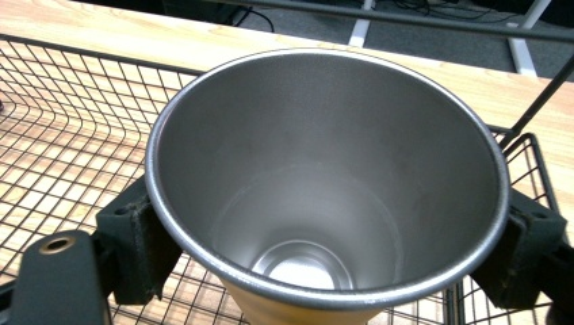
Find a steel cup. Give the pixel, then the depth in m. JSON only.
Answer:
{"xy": [325, 197], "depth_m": 0.133}

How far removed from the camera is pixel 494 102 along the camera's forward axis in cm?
25.6

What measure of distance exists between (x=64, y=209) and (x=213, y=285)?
117mm

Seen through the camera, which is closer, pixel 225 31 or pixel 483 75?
pixel 483 75

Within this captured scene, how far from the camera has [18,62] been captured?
0.941ft

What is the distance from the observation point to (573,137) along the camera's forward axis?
0.763ft

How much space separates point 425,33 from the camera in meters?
1.46

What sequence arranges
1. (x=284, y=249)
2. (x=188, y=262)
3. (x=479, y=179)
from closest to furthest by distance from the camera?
(x=479, y=179) → (x=284, y=249) → (x=188, y=262)

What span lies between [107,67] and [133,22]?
7.8 cm

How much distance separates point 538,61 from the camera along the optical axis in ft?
4.30

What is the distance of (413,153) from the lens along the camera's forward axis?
0.09m

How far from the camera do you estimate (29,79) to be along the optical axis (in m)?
0.27

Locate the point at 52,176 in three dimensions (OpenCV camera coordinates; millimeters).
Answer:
(-167, 10, 209)

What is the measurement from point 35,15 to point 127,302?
41.8 centimetres

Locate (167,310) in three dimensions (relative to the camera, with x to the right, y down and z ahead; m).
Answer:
(-0.064, 0.080, 0.158)

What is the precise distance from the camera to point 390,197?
0.347 feet

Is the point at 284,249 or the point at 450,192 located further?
the point at 284,249

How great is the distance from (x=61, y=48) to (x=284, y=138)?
0.16 m
